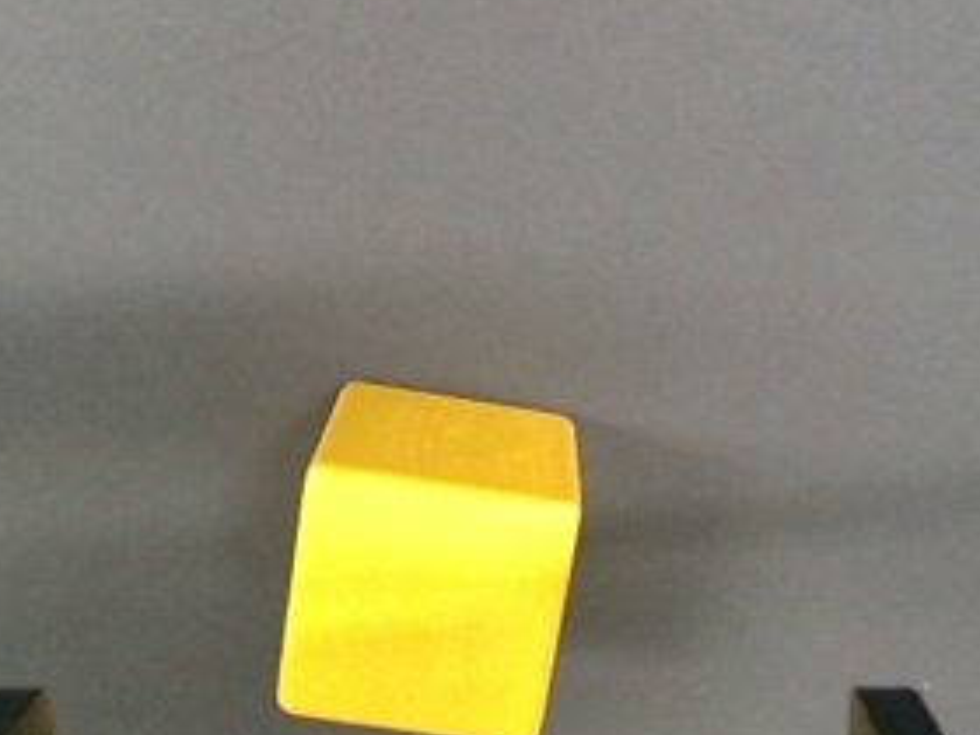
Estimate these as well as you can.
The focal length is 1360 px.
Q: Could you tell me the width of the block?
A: A gripper closing on the block needs an opening of about 4.9 cm.
